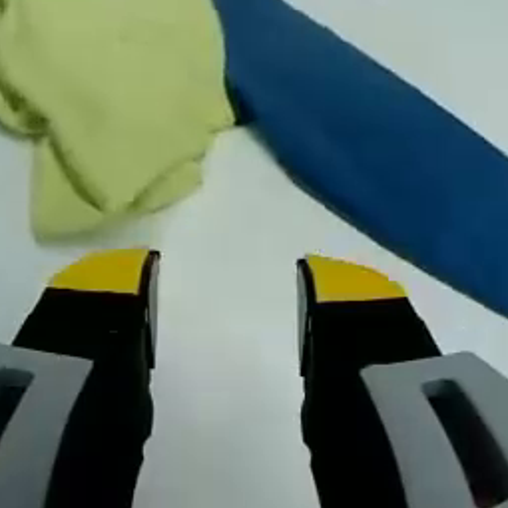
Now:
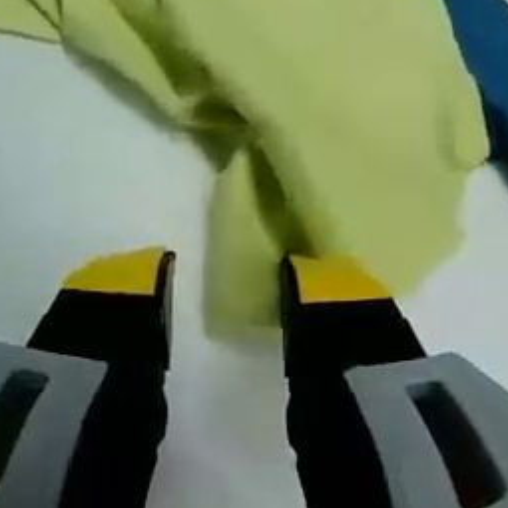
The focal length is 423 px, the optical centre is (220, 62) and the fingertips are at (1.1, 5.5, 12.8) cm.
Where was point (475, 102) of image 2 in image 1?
[222, 87]
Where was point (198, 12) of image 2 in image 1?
[23, 68]
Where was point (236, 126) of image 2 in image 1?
[50, 129]
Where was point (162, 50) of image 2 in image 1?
[7, 94]
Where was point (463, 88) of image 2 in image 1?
[217, 79]
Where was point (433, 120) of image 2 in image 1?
[186, 104]
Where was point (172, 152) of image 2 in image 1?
[18, 151]
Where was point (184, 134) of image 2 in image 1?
[27, 138]
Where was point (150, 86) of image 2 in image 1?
[2, 117]
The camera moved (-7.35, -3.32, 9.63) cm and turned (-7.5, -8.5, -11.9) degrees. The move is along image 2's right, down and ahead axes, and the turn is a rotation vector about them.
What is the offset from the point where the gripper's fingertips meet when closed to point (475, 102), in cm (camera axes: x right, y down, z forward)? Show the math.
Match in image 1: (222, 87)
Lens distortion: too large to triangulate
Estimated depth ≈ 16.8 cm
Right of the camera ≈ 11.7 cm
Down from the camera ≈ 1.8 cm
Offset = (right, down, depth) − fingertips = (11.7, 1.8, 16.8) − (1.1, 5.5, 12.8) = (10.6, -3.7, 4.0) cm
Is that point where the fingertips would close? no
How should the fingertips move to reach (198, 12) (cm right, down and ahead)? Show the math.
Match in image 1: (23, 68)
Lens distortion: too large to triangulate
Estimated depth ≈ 15.8 cm
Right of the camera = (x − centre x) × depth / focal length = (198 − 220) × 15.8 / 423 = -0.8 cm
Down from the camera = (y − centre y) × depth / focal length = (12 − 62) × 15.8 / 423 = -1.9 cm
Offset = (right, down, depth) − fingertips = (-0.8, -1.9, 15.8) − (1.1, 5.5, 12.8) = (-1.9, -7.4, 3.0) cm
Is that point where the fingertips would close? no
